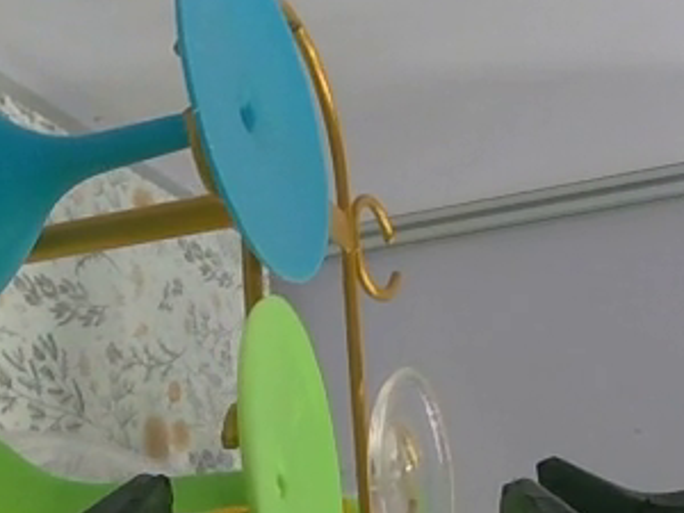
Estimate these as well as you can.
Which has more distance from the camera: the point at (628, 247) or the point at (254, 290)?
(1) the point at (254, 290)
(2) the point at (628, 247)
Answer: (2) the point at (628, 247)
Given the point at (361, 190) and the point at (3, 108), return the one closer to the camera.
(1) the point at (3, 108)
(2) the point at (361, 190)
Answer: (1) the point at (3, 108)
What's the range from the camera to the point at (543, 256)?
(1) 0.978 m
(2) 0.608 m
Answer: (1) 0.978 m
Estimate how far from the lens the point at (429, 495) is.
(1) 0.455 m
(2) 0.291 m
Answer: (2) 0.291 m
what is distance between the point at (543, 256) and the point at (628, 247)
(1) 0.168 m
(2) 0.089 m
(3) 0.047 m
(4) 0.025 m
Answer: (2) 0.089 m
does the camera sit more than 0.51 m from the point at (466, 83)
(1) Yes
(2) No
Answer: (1) Yes
